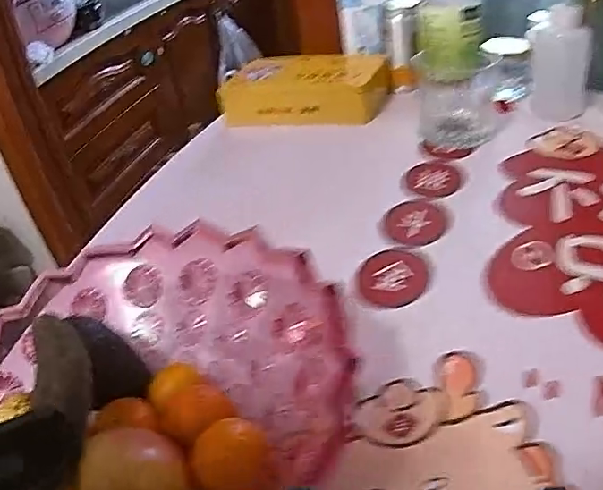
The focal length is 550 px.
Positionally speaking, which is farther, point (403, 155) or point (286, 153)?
point (286, 153)

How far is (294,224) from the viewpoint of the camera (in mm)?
464

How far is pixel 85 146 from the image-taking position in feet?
4.495

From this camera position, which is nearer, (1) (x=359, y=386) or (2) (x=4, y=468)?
(2) (x=4, y=468)

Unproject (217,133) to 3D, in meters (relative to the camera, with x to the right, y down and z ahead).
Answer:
(-0.103, -0.134, 0.646)

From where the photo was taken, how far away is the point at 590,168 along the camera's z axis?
0.463 metres

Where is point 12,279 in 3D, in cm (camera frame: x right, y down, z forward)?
(-80.4, 5.2, 136.8)

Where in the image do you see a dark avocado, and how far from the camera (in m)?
(116, 351), 0.317 m

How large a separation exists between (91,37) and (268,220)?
1.123 meters

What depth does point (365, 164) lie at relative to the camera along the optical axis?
1.716 feet

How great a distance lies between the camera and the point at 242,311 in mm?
339

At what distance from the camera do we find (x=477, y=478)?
25.6cm

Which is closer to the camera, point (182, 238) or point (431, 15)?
point (182, 238)

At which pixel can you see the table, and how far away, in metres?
[282, 190], 0.512 metres

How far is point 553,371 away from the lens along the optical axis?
298 mm

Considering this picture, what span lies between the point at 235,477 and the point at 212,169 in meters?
0.391

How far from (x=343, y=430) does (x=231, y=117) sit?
49.5 centimetres

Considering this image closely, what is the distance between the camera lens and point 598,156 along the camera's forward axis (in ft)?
1.574

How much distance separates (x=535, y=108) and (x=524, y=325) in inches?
13.03
